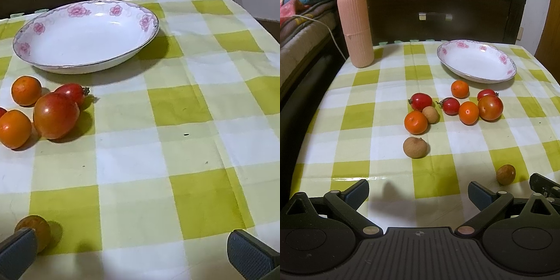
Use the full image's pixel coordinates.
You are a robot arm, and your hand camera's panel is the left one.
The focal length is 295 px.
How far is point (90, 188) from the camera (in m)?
0.230
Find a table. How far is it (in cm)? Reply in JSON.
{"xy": [248, 110], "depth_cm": 27.8}
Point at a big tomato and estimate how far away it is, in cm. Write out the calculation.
Pixel: (55, 116)
Endpoints: (40, 136), (69, 95)
Apparent size = sqrt((69 - 40)^2 + (136 - 95)^2) = 50 px
Real size ≈ 4.4 cm
Distance = focal length * real size / apparent size = 295 * 4.4 / 50 = 26.0 cm
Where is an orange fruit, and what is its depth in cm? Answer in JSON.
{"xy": [14, 129], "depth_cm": 24.3}
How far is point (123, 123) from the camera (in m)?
0.275
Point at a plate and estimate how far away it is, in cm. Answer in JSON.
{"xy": [86, 37], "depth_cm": 36.7}
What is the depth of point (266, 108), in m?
0.278
